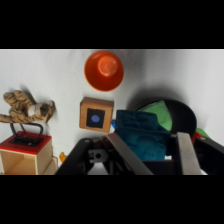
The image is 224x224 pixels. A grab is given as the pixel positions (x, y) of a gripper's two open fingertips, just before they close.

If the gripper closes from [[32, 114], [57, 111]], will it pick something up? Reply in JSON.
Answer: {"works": false, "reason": "blocked"}

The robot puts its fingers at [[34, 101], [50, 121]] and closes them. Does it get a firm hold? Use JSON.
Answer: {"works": true}

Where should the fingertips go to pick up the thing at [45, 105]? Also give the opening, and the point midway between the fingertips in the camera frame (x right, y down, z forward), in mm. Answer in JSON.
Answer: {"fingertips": [[32, 100], [53, 121]], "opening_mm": 80, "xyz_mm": [-198, -7, 350]}

